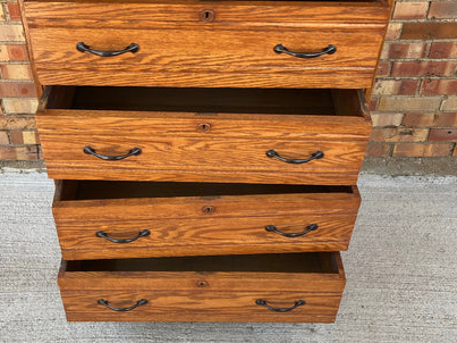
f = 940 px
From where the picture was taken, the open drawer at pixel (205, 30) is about 6.2 feet away.
